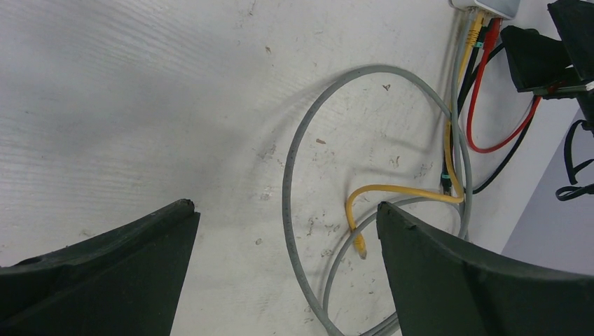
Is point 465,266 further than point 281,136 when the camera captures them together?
No

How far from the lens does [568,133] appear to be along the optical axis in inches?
28.28

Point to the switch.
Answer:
[492, 5]

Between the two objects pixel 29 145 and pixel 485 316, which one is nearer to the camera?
pixel 485 316

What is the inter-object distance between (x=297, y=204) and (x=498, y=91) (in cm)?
36.2

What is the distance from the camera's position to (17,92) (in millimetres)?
155

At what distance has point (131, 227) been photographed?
0.341ft

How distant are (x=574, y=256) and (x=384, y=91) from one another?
2.373ft

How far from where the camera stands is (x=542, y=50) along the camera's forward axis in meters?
0.360

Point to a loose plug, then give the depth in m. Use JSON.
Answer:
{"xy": [360, 245], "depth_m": 0.375}

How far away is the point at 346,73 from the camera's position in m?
0.270

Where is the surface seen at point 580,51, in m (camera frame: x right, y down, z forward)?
(0.266, -0.112, 0.280)

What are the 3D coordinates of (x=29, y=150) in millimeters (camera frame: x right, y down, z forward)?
(-147, -12, 165)

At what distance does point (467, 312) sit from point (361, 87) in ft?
0.809

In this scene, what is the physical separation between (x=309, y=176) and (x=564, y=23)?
0.913 feet

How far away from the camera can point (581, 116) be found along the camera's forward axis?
0.716 m

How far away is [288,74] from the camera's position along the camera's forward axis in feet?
0.784

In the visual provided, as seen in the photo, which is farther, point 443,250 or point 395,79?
point 395,79

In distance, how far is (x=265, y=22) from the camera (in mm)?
213
